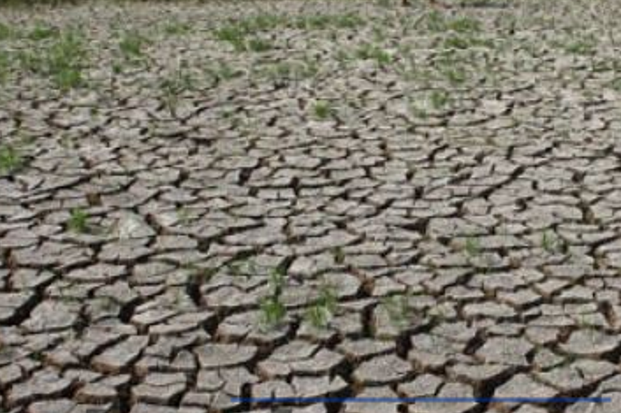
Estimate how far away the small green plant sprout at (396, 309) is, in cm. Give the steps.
Edge pixels: (398, 294), (398, 326)
True size: about 13.8 cm
Size in the image = 326 - 294 = 32 px
Focal length: about 990 px
Depth = focal length * true size / size in the image = 990 * 13.8 / 32 = 426.9 cm
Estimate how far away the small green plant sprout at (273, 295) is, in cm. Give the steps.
Edge pixels: (272, 268), (274, 326)
True size: about 25.5 cm
Size in the image = sqrt((274 - 272)^2 + (326 - 268)^2) = 58 px
Depth = focal length * true size / size in the image = 990 * 25.5 / 58 = 435.3 cm
